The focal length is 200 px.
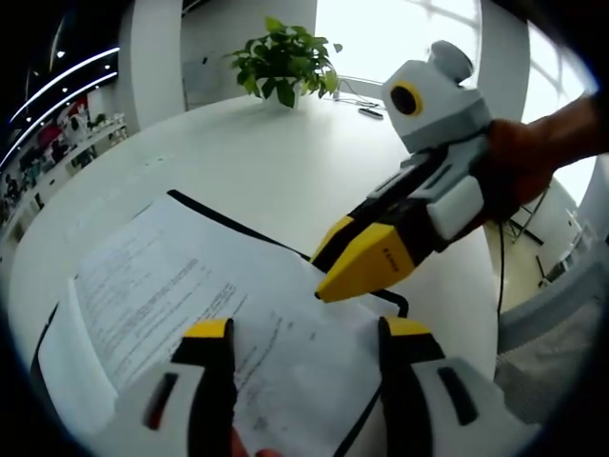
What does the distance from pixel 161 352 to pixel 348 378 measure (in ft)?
0.41

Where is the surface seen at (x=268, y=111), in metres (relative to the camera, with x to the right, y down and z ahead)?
(-0.129, -0.401, 0.598)

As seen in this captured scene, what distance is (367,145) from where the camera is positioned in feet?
1.27

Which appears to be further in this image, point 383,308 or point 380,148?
point 380,148

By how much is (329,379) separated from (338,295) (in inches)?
2.24

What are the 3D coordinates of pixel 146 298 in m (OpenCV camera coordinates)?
(-0.132, 0.058, 0.118)

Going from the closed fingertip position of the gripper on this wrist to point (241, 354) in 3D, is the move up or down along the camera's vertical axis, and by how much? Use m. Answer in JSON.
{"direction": "down", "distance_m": 0.020}

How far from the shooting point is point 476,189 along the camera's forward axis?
65 millimetres

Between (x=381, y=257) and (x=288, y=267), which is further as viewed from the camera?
(x=288, y=267)

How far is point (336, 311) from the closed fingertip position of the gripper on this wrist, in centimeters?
2.0

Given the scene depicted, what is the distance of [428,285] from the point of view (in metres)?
0.15

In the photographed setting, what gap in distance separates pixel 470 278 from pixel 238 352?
22.5 centimetres

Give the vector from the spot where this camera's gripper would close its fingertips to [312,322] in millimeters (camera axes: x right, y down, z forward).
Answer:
(0, 2, 5)

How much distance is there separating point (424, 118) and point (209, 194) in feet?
0.80

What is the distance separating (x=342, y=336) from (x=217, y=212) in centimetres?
17.6

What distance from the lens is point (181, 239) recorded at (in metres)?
0.17

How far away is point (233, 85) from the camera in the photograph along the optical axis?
2090 mm

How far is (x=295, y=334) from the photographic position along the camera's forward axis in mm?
114

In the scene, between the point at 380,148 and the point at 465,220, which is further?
the point at 380,148

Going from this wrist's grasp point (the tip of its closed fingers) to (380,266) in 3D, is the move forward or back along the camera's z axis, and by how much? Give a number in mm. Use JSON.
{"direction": "back", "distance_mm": 34}

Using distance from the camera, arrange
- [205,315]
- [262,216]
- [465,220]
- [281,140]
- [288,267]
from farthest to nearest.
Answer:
[281,140] → [262,216] → [288,267] → [205,315] → [465,220]

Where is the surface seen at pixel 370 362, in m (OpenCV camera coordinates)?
(0.039, 0.082, 0.099)

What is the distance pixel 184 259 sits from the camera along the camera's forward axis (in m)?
0.15

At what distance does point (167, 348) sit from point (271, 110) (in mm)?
686

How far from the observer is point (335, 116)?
580 millimetres

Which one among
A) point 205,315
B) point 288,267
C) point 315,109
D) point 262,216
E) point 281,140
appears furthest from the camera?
point 315,109

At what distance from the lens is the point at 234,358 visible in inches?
3.72
